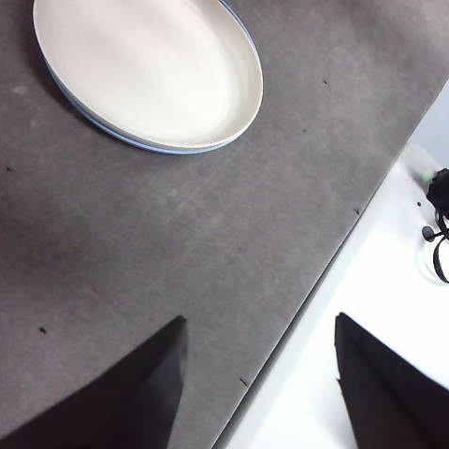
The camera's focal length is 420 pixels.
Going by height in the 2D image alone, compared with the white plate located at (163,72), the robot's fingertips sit lower.
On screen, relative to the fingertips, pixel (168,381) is lower.
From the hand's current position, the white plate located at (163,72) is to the left.
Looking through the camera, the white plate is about 40.4 cm away.
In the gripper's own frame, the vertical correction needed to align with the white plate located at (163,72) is 6.5 cm up.
